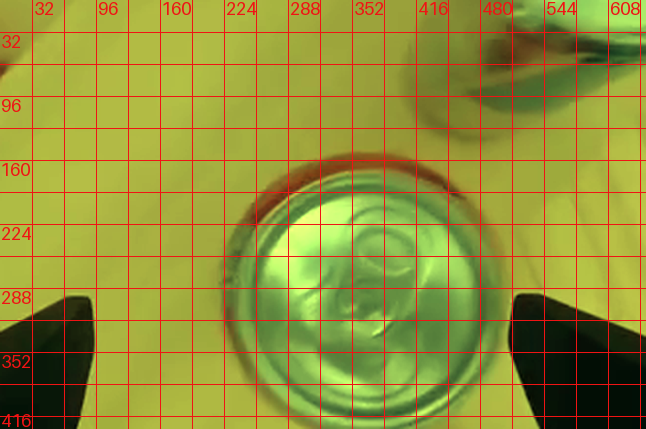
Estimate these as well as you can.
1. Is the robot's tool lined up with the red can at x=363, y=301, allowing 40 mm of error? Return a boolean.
True
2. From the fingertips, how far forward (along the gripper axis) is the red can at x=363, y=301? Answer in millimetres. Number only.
21
